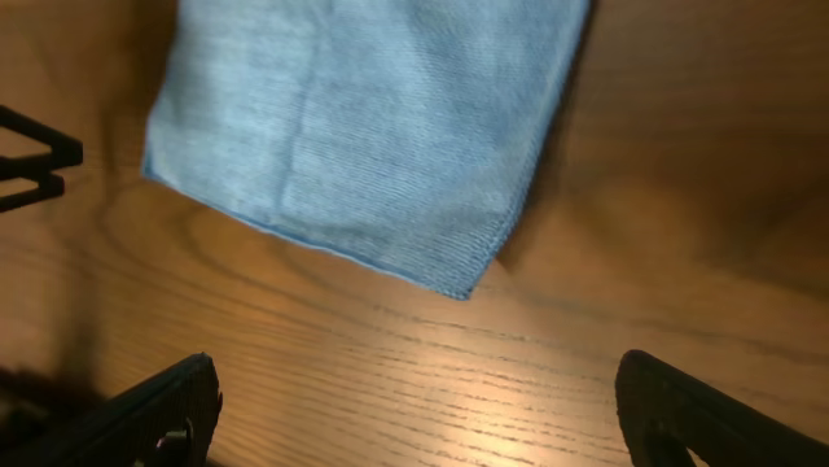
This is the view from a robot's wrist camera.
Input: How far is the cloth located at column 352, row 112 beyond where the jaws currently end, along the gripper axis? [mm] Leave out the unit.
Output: 174
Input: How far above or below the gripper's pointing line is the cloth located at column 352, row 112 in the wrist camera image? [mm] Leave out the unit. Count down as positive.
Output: -34
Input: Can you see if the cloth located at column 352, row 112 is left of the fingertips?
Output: Yes
